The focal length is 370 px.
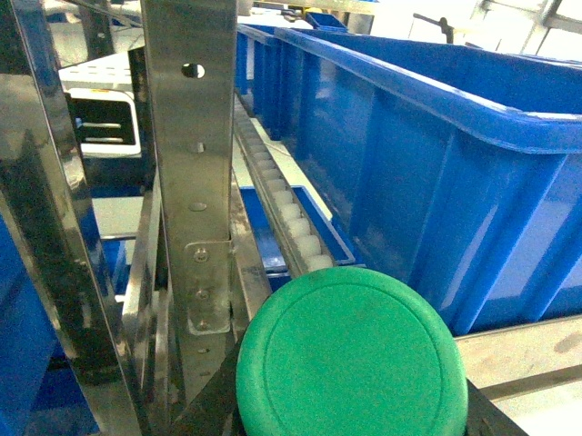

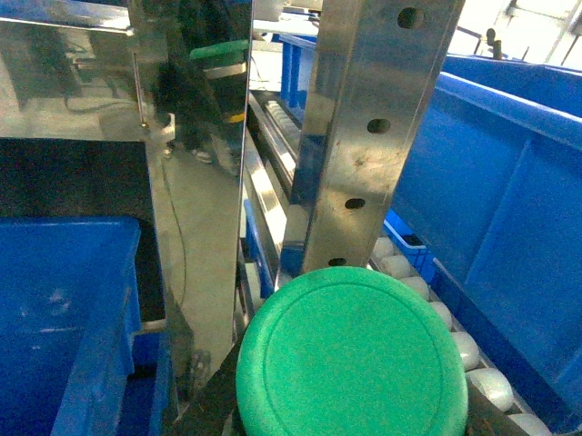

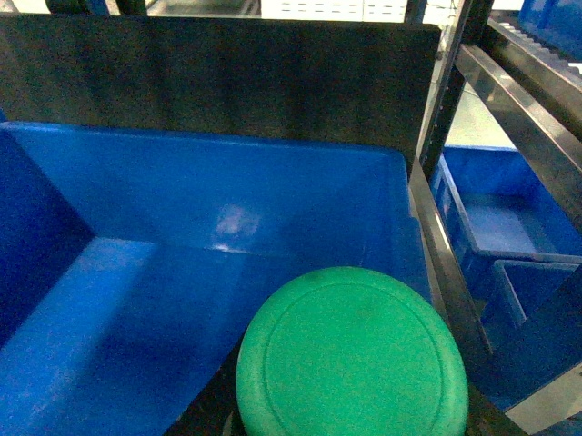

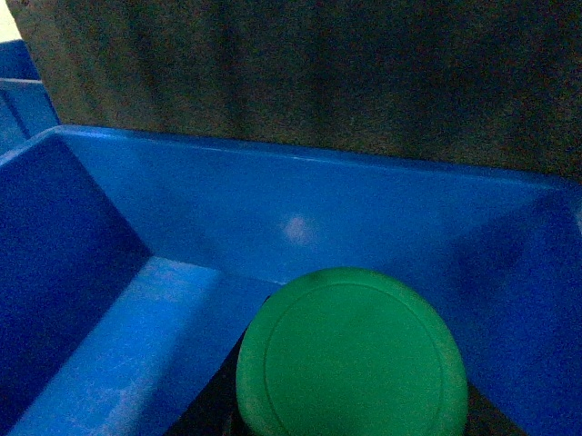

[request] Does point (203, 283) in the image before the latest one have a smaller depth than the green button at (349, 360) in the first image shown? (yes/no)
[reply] no
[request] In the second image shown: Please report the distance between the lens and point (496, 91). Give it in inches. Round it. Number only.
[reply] 12
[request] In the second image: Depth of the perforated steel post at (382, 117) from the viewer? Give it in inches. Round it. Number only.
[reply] 7
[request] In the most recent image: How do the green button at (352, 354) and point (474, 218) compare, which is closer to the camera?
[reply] green button at (352, 354)
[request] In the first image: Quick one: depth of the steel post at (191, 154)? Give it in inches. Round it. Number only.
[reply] 9
